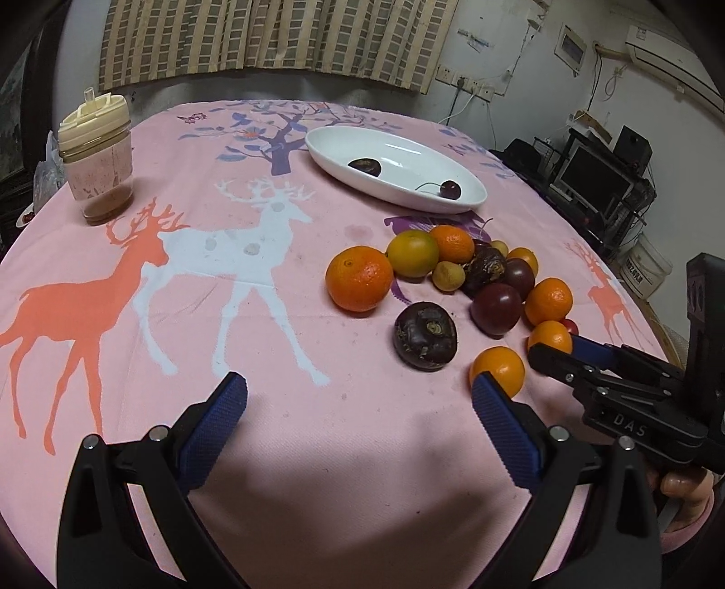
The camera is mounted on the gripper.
> What width must the gripper clear to close on the orange fruit at 358,277 in cm? Leave out the unit.
4.4
> From the camera's point of view, is the orange fruit at 358,277 or the white plate at 408,164 farther away?
white plate
